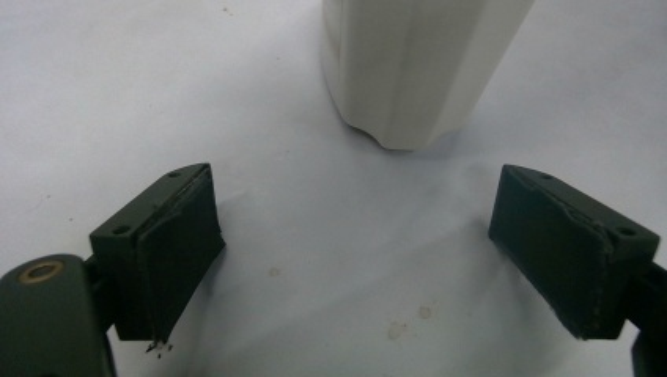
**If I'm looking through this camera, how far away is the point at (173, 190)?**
roughly 76 millimetres

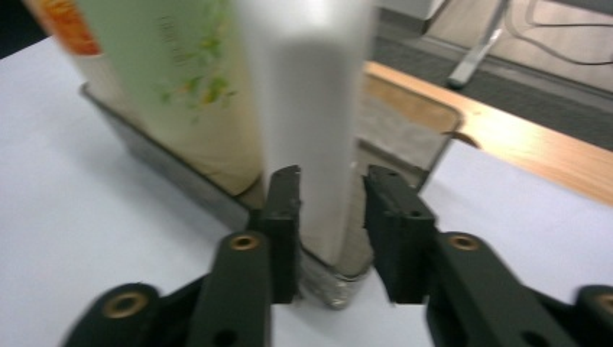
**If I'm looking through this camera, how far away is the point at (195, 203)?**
roughly 271 millimetres

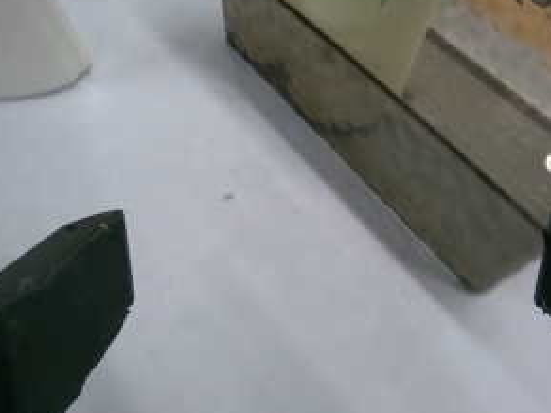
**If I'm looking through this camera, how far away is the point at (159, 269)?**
roughly 230 millimetres

